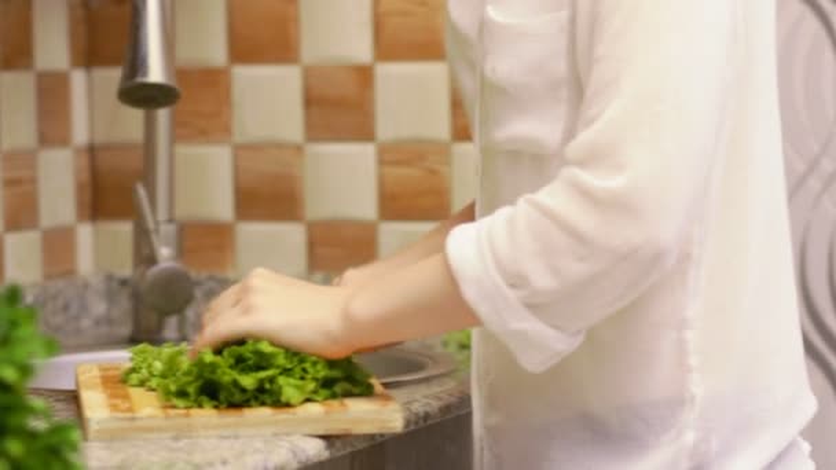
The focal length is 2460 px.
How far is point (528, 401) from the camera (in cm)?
228.0
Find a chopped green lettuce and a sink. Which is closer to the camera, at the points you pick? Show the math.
Chopped green lettuce: pixel (244, 375), depth ≈ 226.6 cm
Sink: pixel (376, 363), depth ≈ 291.1 cm
Depths: 226.6 < 291.1
Closer to the camera: chopped green lettuce
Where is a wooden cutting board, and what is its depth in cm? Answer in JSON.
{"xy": [200, 422], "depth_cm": 225.3}
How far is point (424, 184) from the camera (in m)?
3.162
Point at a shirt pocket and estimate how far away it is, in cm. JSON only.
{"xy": [524, 83], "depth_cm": 221.8}
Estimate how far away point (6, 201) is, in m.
3.088
